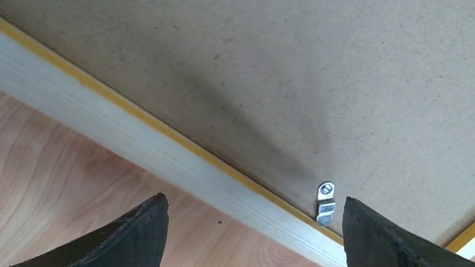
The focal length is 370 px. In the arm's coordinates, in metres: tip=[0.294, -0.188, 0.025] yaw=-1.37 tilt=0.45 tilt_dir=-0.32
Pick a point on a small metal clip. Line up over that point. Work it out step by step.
Small metal clip: pixel (324, 196)
Where the gripper would land: (250, 195)
Error right in the image ≈ 0.038 m
Error up in the image ≈ -0.012 m
Image right, in the arm's axes = (cos(yaw), sin(yaw)) = (cos(-1.37), sin(-1.37)) = (0.199, -0.980)
Image up, in the arm's axes = (-sin(yaw), cos(yaw)) = (0.980, 0.199)
Move = error right · image right + error up · image up = 0.038 · (0.199, -0.980) + (-0.012) · (0.980, 0.199) = (-0.004, -0.040) m
Target = tip + move = (0.294, -0.188) + (-0.004, -0.040) = (0.290, -0.228) m
Length of the move = √((-0.004)² + (-0.040)²) = 0.040 m
Already lined up (within 0.02 m)? 0.040 ≥ 0.02, so no
